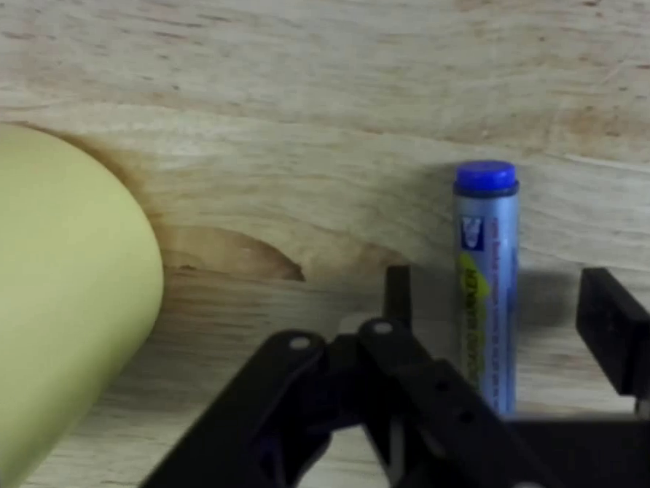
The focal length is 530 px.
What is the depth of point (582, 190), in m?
0.16
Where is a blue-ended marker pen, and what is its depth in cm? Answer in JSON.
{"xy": [485, 177], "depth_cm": 14.6}
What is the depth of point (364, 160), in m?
0.16
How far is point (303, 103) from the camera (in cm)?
15.6
